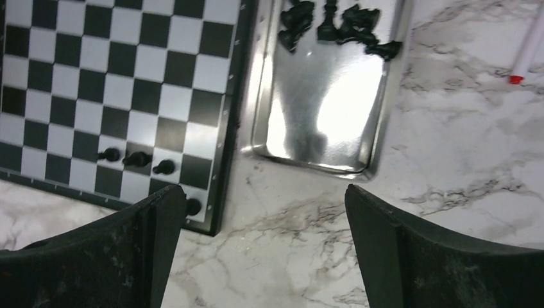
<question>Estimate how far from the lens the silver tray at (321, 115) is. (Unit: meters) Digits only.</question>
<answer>0.263</answer>
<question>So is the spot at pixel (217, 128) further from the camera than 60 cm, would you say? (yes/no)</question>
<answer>no</answer>
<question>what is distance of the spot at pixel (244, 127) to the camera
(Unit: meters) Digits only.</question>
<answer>0.278</answer>
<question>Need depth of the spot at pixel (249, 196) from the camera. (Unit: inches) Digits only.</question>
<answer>11.3</answer>
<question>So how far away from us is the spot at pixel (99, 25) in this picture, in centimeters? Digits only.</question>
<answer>27.6</answer>
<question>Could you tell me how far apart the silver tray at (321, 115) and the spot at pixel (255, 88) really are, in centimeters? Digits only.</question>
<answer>6.8</answer>
